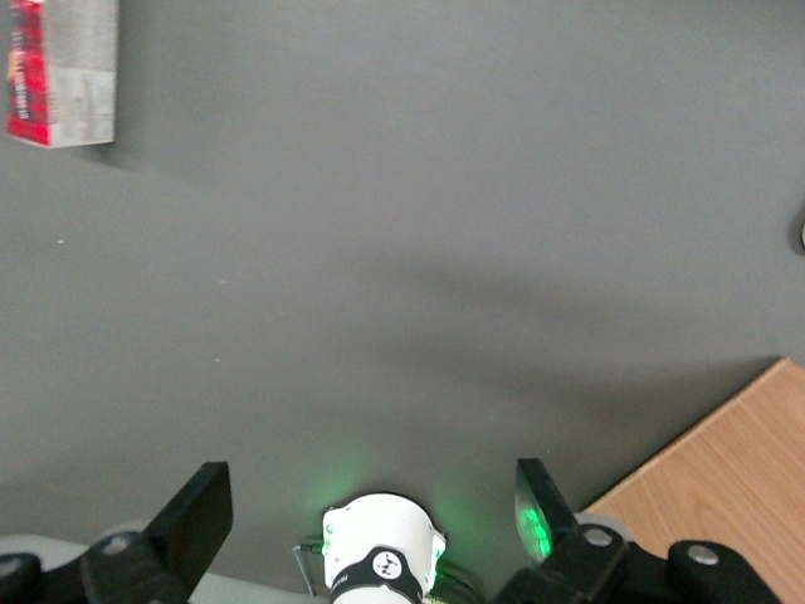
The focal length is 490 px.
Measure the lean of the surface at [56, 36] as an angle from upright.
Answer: 6 deg
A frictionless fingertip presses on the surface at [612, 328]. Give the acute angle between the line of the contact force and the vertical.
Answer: 0 deg
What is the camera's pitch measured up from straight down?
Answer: 21 deg
